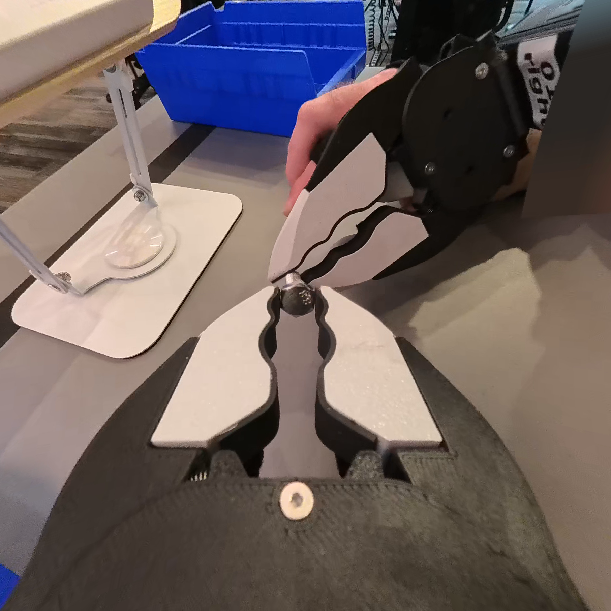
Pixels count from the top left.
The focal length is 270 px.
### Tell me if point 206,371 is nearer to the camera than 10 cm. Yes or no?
yes

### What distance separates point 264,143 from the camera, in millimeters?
around 411 mm

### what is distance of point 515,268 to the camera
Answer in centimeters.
around 25.5 cm

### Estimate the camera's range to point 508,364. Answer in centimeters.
around 20.6 cm

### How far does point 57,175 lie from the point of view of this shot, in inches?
around 15.8 in

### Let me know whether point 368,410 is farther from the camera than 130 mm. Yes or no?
no

